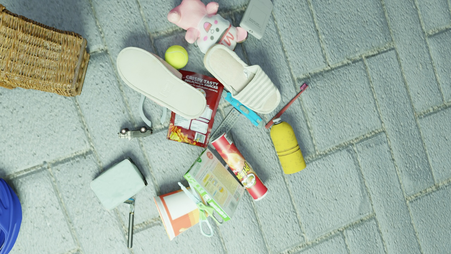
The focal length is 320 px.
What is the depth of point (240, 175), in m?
0.958
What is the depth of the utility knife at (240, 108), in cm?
96.9
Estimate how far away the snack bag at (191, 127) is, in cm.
91.9
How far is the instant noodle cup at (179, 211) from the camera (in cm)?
89.1
